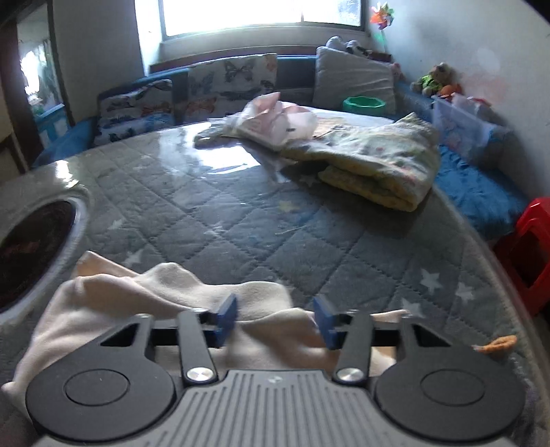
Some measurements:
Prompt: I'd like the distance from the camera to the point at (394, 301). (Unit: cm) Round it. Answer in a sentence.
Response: The point at (394, 301) lies at roughly 18 cm from the camera.

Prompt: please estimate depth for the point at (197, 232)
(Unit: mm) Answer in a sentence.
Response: The point at (197, 232) sits 242 mm from the camera.

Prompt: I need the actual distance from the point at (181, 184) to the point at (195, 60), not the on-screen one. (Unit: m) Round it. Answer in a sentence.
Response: Measured in 3D, the distance from the point at (181, 184) to the point at (195, 60) is 1.97 m.

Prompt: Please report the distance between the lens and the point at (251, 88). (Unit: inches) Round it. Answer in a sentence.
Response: The point at (251, 88) lies at roughly 58 in from the camera.

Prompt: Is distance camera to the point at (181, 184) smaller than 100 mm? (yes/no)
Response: No.

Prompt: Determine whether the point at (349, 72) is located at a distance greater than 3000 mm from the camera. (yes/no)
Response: No.

